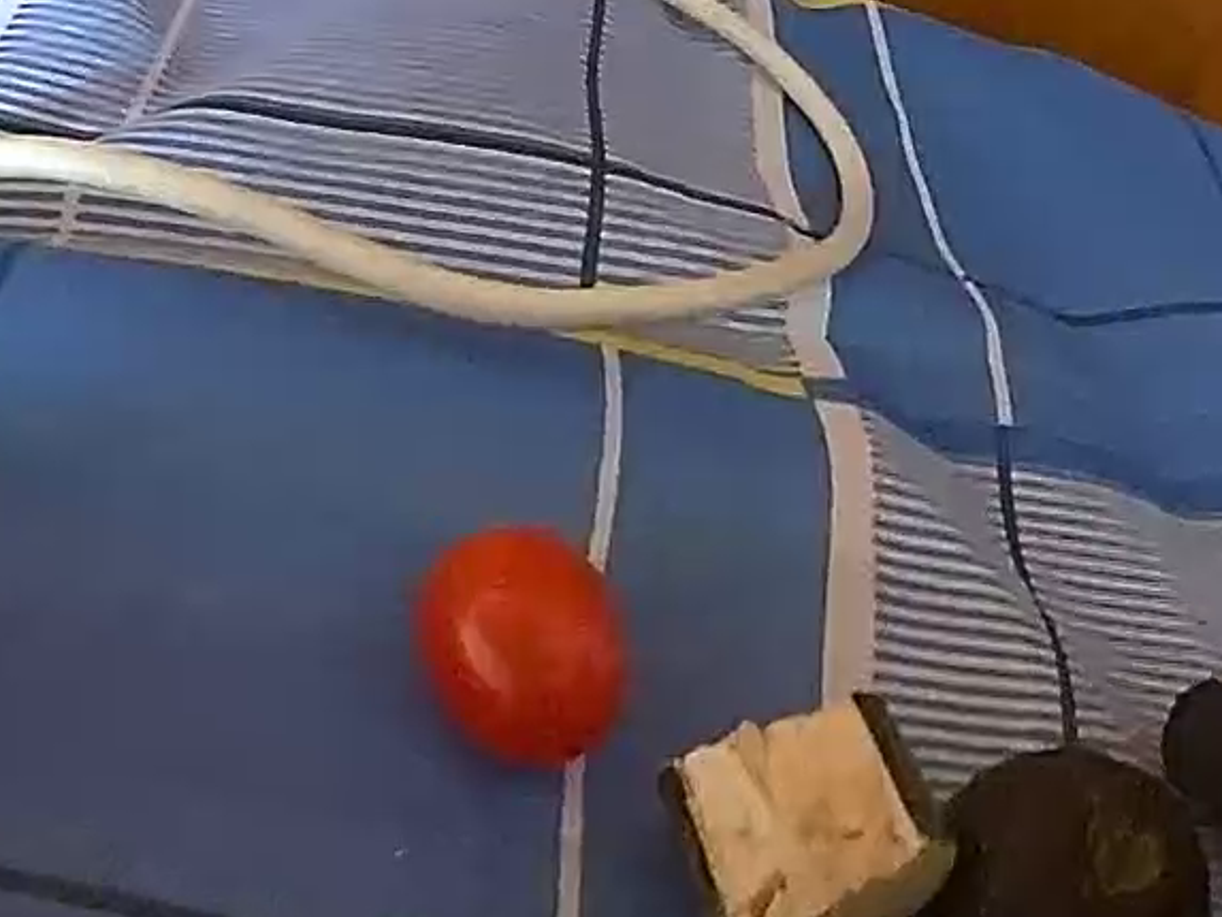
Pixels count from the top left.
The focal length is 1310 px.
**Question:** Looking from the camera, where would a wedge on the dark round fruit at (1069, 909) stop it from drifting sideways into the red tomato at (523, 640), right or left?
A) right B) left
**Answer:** B

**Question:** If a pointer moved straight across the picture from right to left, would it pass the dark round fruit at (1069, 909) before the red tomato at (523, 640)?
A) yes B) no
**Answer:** A

